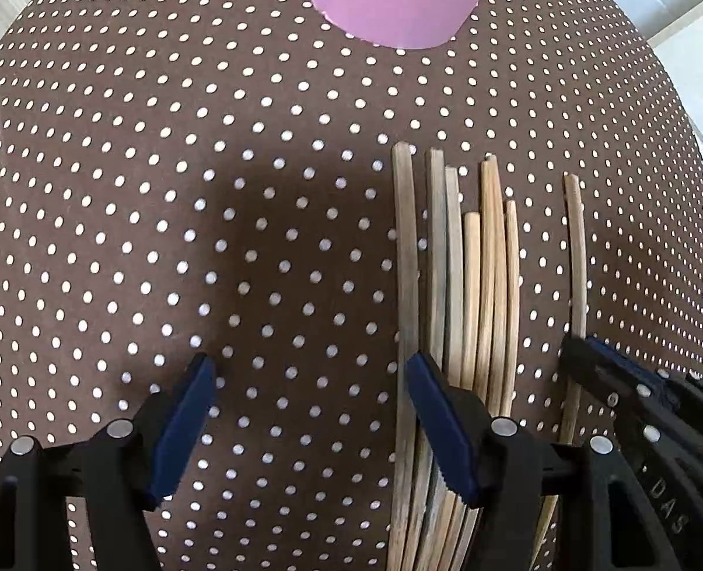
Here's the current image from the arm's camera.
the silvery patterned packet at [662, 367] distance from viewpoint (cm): Not in the image.
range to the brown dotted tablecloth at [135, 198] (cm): 11
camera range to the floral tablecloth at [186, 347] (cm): Can't see any floral tablecloth.
